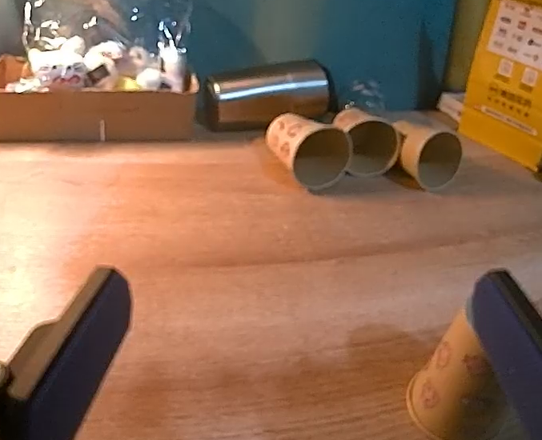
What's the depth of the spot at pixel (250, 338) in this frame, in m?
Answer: Roughly 0.341 metres from the viewpoint.
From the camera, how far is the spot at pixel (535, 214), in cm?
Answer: Roughly 52.4 centimetres.
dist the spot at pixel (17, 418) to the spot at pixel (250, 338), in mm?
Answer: About 272 millimetres apart.
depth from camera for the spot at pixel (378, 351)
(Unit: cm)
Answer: The depth is 34.1 centimetres.
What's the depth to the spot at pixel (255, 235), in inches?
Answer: 17.5 inches, roughly.
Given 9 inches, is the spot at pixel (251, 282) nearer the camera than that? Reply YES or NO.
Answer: NO.
